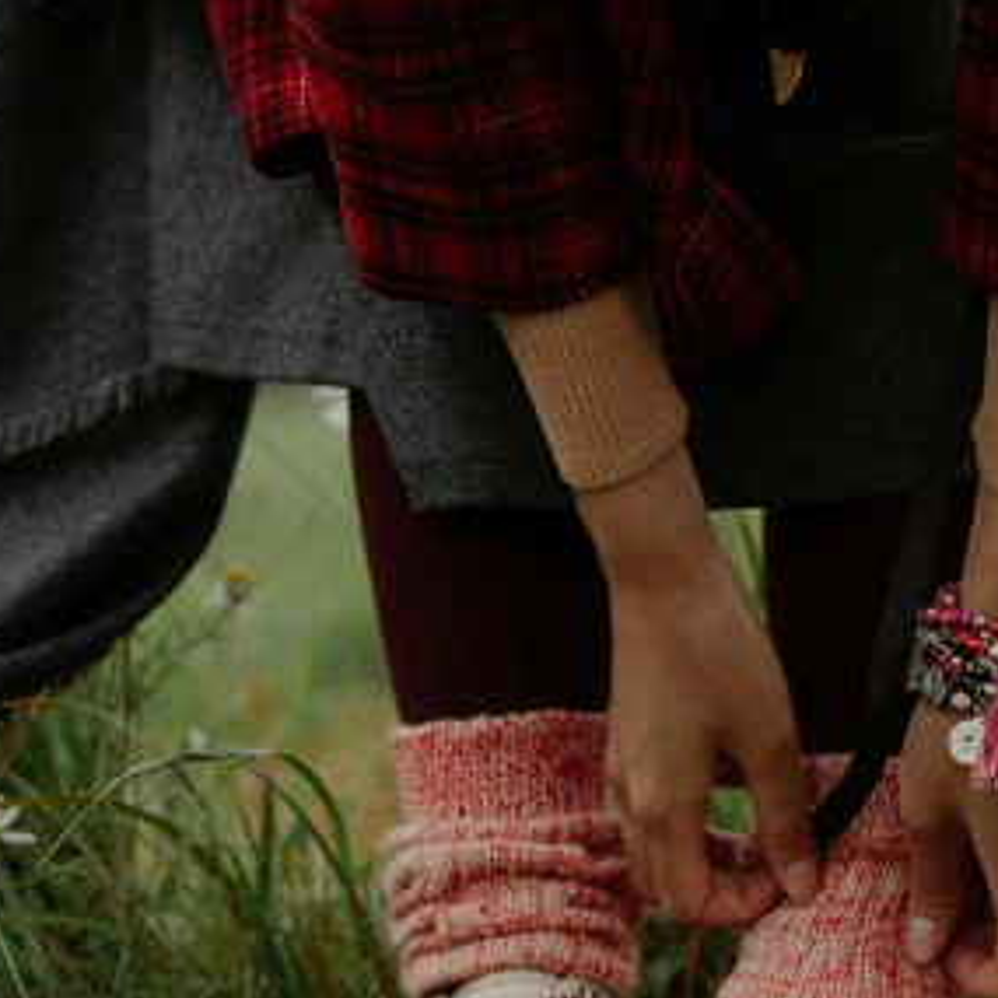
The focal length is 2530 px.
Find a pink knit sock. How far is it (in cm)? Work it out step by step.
Position in the image: (509, 852)
Opposite edges: (488, 719), (527, 968)
Size in the image = √((527 - 488)² + (968 - 719)²) = 252 px
Real size ≈ 9.5 cm
Distance from the camera = focal length · real size / size in the image = 2530 · 9.5 / 252 = 95.4 cm
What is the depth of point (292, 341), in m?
0.960
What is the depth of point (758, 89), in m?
0.878
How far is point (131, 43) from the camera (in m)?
1.018
